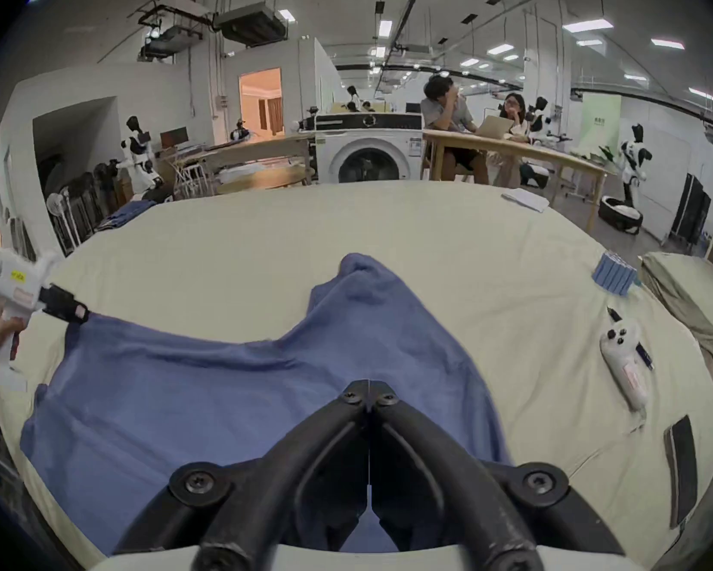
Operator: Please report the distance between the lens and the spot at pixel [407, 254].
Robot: Around 42.7 cm.
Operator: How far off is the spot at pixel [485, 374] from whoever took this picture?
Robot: Its depth is about 22.9 cm.
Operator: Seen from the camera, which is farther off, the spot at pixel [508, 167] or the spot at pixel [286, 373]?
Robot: The spot at pixel [508, 167] is more distant.
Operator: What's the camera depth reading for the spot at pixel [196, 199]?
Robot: Maybe 88.2 cm.
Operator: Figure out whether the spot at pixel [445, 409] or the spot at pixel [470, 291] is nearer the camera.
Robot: The spot at pixel [445, 409].
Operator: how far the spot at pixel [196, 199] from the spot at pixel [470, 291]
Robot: 109.5 cm
